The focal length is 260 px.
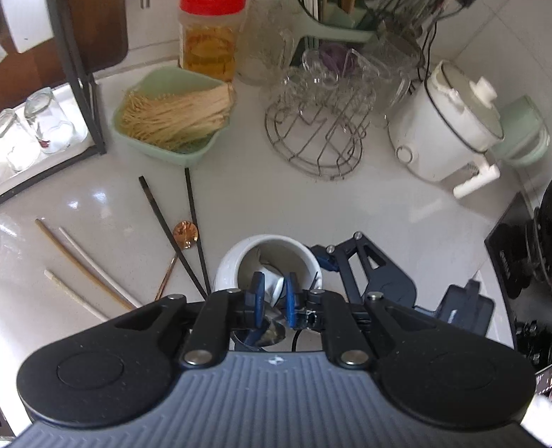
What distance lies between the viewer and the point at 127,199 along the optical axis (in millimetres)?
302

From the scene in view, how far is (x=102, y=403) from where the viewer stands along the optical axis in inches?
1.45

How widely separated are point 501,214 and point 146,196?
2.749ft

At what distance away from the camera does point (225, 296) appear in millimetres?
96

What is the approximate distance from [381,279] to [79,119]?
1.465 feet

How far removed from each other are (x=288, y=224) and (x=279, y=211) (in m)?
0.022

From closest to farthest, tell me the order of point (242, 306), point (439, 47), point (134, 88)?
point (242, 306)
point (134, 88)
point (439, 47)

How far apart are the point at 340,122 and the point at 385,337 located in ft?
1.439

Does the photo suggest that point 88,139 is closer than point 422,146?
Yes

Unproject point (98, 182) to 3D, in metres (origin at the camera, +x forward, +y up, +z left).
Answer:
(0.295, 0.054, 0.237)

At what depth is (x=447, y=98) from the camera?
1.034 ft

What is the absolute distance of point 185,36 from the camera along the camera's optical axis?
0.293 m

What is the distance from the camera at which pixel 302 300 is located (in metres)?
0.109

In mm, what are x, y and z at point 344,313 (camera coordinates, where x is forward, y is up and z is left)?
(84, -30, -23)

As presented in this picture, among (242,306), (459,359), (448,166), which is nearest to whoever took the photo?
(459,359)

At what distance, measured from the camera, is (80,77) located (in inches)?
9.31

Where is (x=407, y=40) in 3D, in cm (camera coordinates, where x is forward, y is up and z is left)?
(39.1, 36.9, -26.5)

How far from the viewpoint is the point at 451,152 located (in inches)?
14.53

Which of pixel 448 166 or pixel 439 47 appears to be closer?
pixel 448 166

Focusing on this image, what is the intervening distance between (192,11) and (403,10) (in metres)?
0.439

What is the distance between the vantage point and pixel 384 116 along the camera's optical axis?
494mm

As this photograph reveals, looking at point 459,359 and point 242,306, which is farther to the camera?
point 242,306

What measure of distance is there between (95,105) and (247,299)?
409mm
